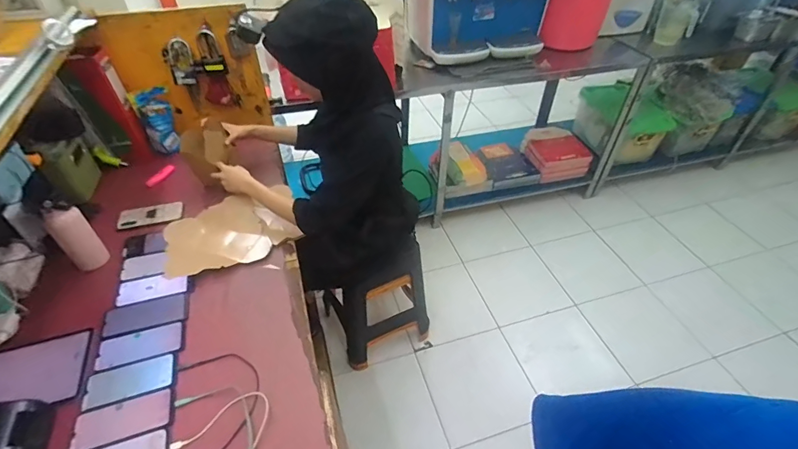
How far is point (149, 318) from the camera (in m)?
0.878
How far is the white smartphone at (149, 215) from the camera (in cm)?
112.4
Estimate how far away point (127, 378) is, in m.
0.773
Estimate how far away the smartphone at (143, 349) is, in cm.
82.9
